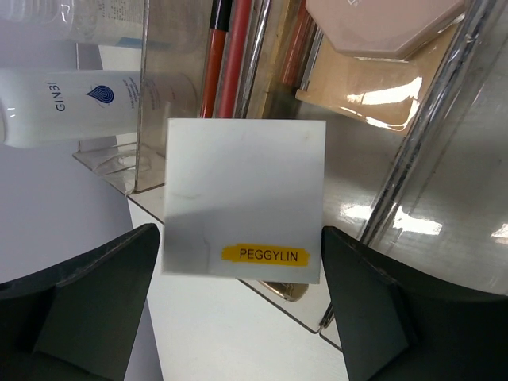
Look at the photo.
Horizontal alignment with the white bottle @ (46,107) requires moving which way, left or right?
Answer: Left for the white bottle @ (46,107).
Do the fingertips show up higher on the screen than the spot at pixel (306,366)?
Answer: Yes.
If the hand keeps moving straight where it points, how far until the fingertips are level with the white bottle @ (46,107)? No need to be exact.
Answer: 0.06 m more.
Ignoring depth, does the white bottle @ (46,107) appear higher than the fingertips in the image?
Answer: Yes.
